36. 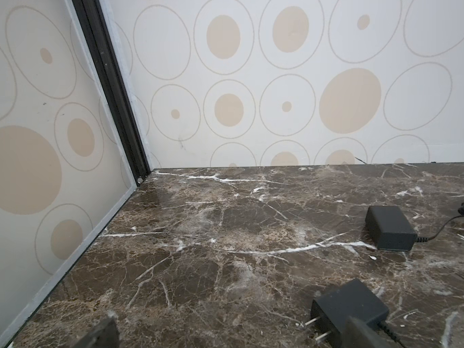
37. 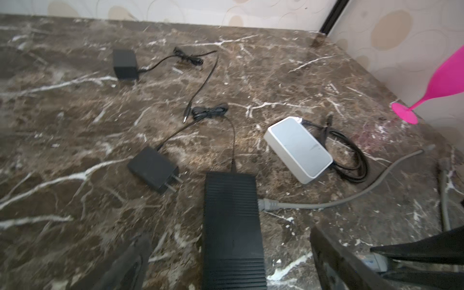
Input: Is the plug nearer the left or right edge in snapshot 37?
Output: Left
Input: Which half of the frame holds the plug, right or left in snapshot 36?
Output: Right
